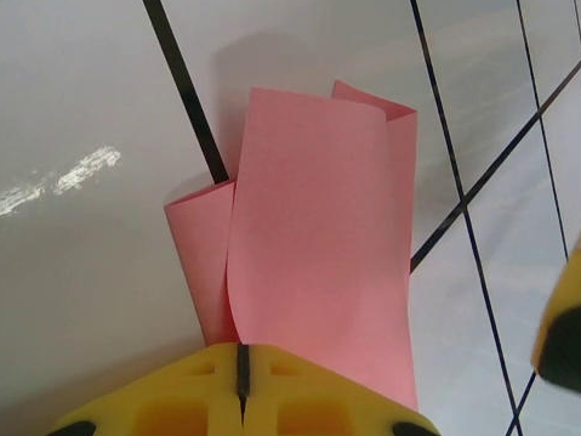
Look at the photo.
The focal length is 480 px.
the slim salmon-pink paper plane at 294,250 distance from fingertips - 2.5 cm
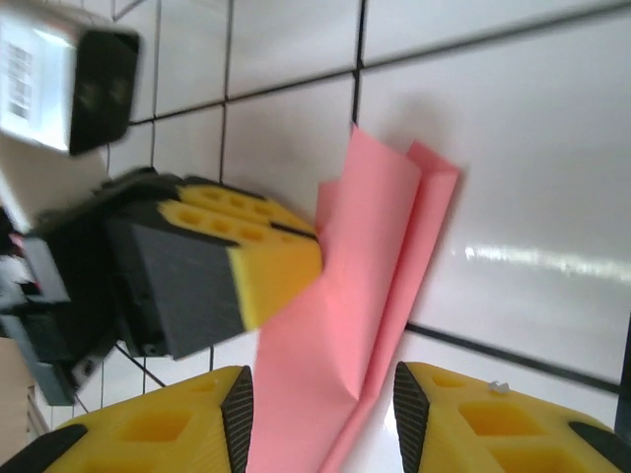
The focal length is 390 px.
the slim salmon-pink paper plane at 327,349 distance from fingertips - 7.2 cm
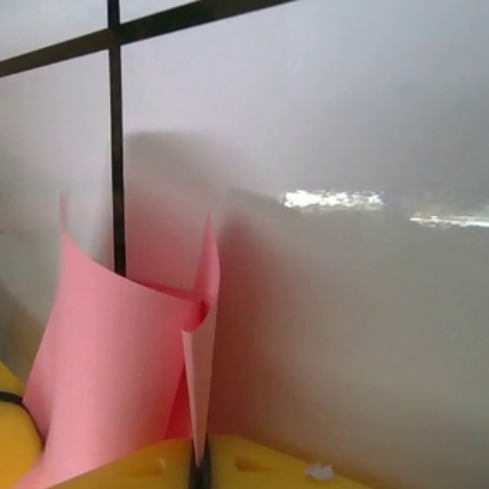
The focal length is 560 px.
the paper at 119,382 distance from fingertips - 2.0 cm
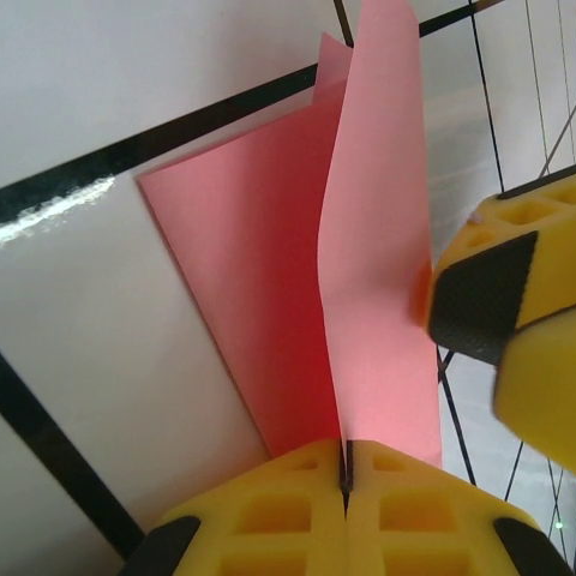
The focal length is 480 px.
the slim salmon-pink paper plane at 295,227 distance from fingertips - 4.8 cm
